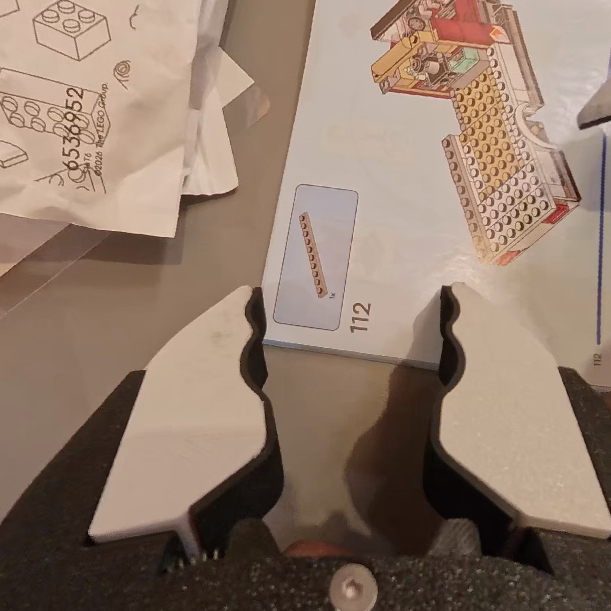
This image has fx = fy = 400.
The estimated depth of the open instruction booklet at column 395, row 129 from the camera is 15.6cm.
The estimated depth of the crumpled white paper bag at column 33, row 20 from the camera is 13.5cm.
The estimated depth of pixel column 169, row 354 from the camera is 9.9cm.
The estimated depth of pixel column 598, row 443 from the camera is 6.6cm.
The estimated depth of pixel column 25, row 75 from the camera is 13.4cm.
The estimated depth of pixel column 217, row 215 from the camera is 16.1cm.
